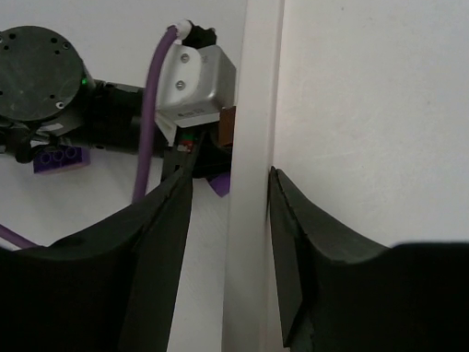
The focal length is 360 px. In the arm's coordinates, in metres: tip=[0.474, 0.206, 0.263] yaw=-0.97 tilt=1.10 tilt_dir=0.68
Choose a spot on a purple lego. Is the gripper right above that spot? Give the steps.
Purple lego: pixel (65, 158)
Spot straight below the gripper: (230, 177)
Gap right in the image: about -0.235 m
Gap up in the image: about 0.043 m
Image right, in the arm's axes = (cos(yaw), sin(yaw)) = (cos(-0.97), sin(-0.97)) = (0.565, -0.825)
Image up, in the arm's axes = (-sin(yaw), cos(yaw)) = (0.825, 0.565)
Move = gap right * image right + gap up * image up = -0.235 * (0.565, -0.825) + 0.043 * (0.825, 0.565) = (-0.097, 0.218) m
Goal = tip + move = (0.474, 0.206) + (-0.097, 0.218) = (0.377, 0.424) m
Distance to move = sqrt((-0.097)^2 + 0.218^2) = 0.239 m
Lined up (within 0.02 m)? 0.239 >= 0.02, so no
